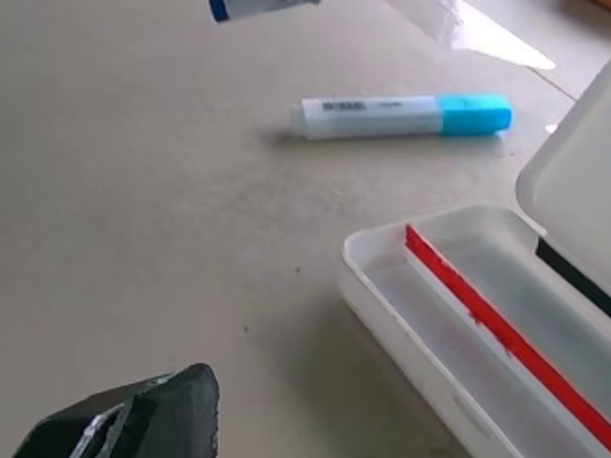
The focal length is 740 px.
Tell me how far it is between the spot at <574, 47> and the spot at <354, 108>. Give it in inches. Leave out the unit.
7.9
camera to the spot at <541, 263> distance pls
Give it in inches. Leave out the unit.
11.3
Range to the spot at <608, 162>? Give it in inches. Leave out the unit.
11.0
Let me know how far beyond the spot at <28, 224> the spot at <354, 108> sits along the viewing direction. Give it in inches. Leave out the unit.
2.1
